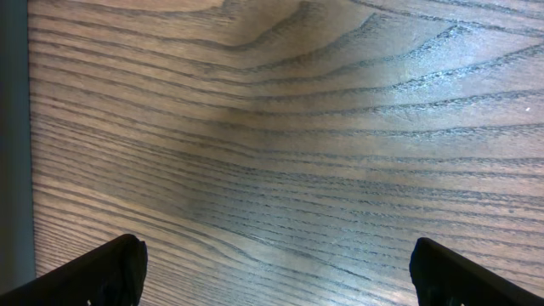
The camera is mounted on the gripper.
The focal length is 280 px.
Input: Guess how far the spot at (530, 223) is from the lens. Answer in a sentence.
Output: The spot at (530, 223) is at a depth of 12.2 centimeters.
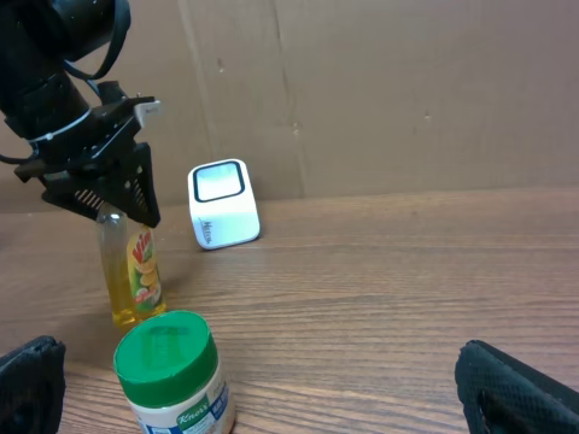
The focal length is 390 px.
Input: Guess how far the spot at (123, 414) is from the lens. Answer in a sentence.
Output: The spot at (123, 414) is at a depth of 31.4 centimeters.
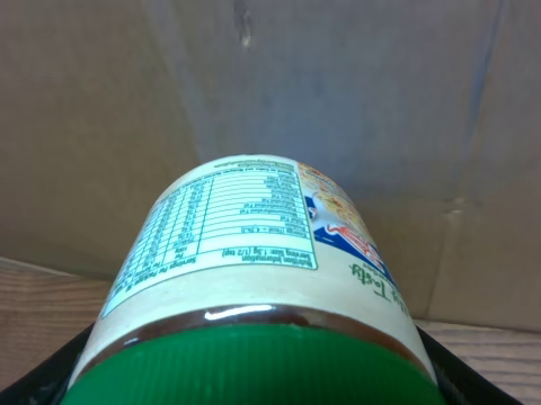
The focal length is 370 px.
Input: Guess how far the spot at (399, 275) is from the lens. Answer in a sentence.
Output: The spot at (399, 275) is at a depth of 25.5 centimeters.
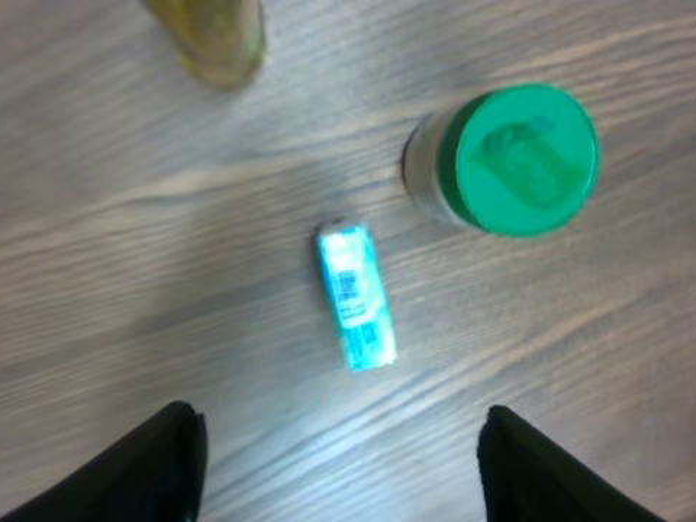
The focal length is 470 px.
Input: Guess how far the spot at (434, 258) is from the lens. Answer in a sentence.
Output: The spot at (434, 258) is at a depth of 29.2 centimeters.
